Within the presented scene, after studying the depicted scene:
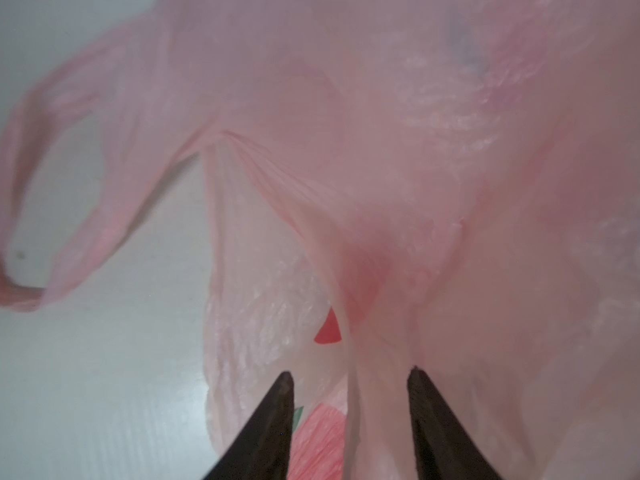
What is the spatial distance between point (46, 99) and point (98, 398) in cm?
14.3

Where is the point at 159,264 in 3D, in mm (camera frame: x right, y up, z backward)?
(-80, -11, -147)

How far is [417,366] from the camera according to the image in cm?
12.2

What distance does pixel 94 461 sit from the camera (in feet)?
0.511

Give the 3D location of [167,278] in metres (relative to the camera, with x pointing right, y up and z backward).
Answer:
(-0.076, -0.018, -0.147)

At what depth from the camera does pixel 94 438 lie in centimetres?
15.5

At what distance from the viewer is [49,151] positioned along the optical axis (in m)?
0.152

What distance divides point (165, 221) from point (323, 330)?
3.73 inches

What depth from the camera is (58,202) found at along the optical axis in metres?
0.153

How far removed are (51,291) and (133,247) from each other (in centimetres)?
4.8

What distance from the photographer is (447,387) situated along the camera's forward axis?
120 mm

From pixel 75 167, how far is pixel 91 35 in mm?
63

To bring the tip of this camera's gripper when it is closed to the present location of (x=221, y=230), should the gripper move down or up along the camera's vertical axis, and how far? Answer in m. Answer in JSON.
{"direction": "up", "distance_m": 0.053}

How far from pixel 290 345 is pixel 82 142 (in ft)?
0.463

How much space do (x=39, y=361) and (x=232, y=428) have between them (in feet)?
0.340

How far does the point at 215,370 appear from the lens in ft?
0.474

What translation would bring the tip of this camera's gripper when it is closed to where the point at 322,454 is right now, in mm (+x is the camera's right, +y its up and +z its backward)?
(-9, -50, -40)

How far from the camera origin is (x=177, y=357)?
14.8 cm

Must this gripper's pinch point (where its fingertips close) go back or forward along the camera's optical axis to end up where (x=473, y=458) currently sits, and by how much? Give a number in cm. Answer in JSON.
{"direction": "back", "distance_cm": 3.9}

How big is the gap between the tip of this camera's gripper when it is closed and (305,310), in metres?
0.047

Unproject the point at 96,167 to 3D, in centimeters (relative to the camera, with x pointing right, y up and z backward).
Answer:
(-11.1, 3.4, -14.9)

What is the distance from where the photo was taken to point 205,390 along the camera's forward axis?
0.146 meters
